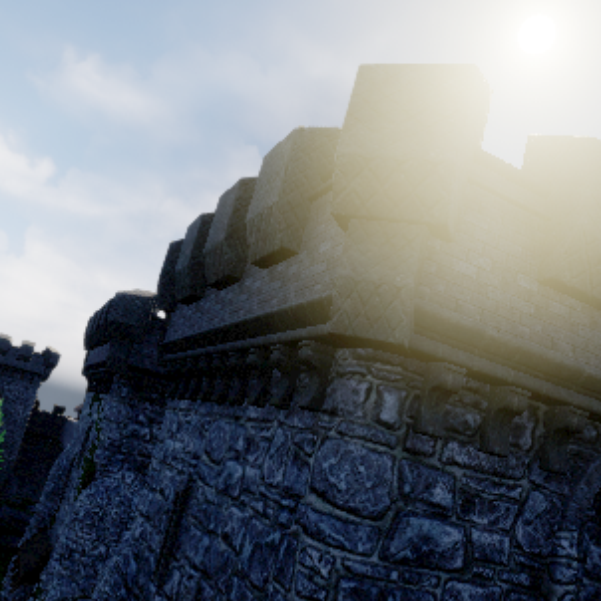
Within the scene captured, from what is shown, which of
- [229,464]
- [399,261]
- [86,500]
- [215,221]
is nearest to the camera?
[399,261]

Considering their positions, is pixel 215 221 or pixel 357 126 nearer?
pixel 357 126

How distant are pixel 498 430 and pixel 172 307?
10.2 metres

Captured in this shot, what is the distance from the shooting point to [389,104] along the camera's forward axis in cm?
723

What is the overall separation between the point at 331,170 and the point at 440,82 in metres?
2.29

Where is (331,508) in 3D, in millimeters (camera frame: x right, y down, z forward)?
(351, 2347, 7052)

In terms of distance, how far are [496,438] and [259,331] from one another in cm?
391

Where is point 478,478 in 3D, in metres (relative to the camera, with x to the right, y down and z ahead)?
(2.19, 2.19, 7.67)

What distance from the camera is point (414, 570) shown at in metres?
7.16

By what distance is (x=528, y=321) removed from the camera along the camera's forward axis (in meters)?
7.64

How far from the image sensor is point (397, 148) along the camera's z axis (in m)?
7.02

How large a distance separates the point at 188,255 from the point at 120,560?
6928mm

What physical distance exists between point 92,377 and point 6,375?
45322mm

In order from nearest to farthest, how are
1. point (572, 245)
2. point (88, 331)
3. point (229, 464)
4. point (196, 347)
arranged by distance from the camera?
point (572, 245) → point (229, 464) → point (196, 347) → point (88, 331)

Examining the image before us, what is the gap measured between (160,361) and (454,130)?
11.0m

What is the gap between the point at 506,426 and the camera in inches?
306

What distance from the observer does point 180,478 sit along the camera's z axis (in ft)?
41.5

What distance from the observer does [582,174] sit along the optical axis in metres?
7.67

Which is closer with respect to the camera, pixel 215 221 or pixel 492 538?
pixel 492 538

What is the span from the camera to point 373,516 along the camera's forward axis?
23.1 ft

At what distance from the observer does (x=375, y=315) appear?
696 centimetres

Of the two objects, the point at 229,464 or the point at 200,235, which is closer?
the point at 229,464

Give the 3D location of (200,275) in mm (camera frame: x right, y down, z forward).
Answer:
(-2134, -517, 13682)
